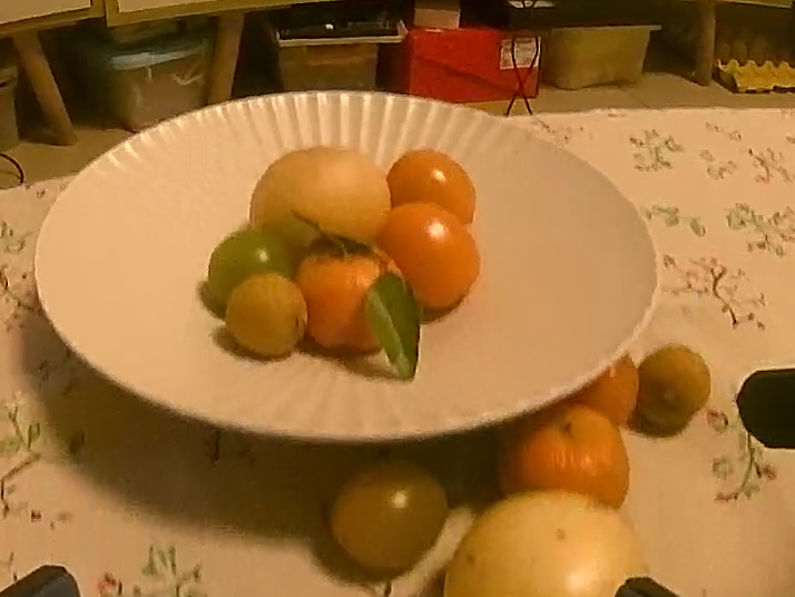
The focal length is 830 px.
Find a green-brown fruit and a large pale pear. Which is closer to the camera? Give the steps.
Green-brown fruit: pixel (390, 511), depth: about 21.3 cm
Large pale pear: pixel (540, 590), depth: about 18.0 cm
Comparison: 18.0 < 21.3
Closer to the camera: large pale pear
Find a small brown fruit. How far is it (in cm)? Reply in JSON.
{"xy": [673, 388], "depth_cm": 25.4}
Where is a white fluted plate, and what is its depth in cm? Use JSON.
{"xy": [139, 319], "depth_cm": 26.0}
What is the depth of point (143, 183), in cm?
31.1
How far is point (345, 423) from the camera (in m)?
0.211
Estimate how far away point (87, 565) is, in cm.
21.9
